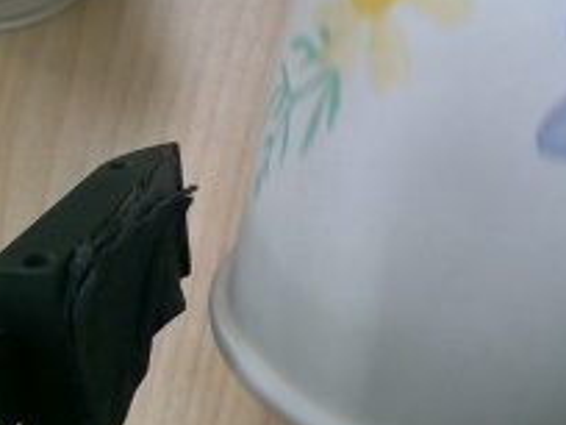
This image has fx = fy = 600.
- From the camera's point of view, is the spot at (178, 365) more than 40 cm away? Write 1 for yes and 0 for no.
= 0
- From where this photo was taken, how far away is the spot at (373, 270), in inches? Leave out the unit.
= 2.5
